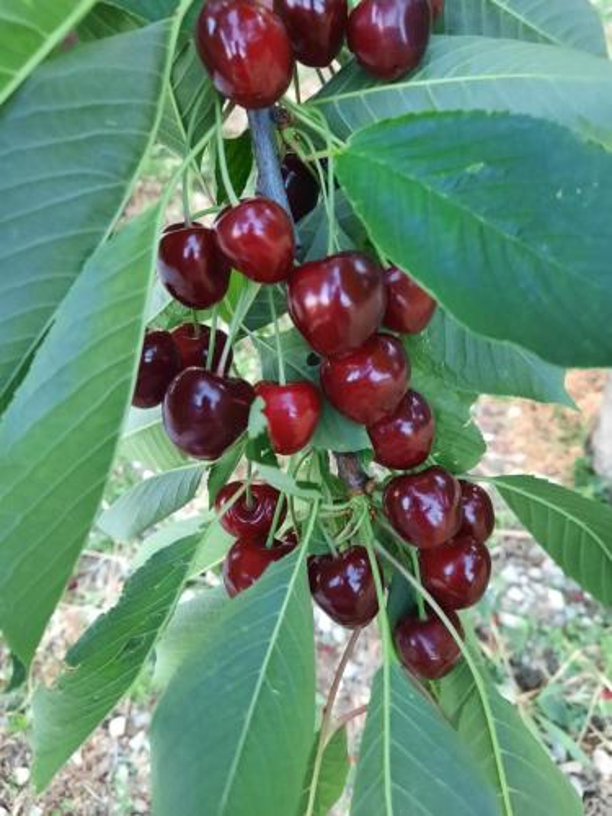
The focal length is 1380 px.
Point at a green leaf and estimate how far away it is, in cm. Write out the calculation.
Pixel: (108, 658)
Opposite edges: (33, 776), (193, 537)
Apparent size = sqrt((193 - 33)^2 + (776 - 537)^2) = 288 px
Actual size ≈ 8.6 cm
Distance = focal length * actual size / apparent size = 1380 * 8.6 / 288 = 41.2 cm
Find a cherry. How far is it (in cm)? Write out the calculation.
Pixel: (337, 302)
Opposite edges: (312, 346), (363, 255)
Apparent size = sqrt((363 - 312)^2 + (346 - 255)^2) = 104 px
Actual size ≈ 2.6 cm
Distance = focal length * actual size / apparent size = 1380 * 2.6 / 104 = 34.5 cm
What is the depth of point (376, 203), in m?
0.315
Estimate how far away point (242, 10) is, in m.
0.326
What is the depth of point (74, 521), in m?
0.297
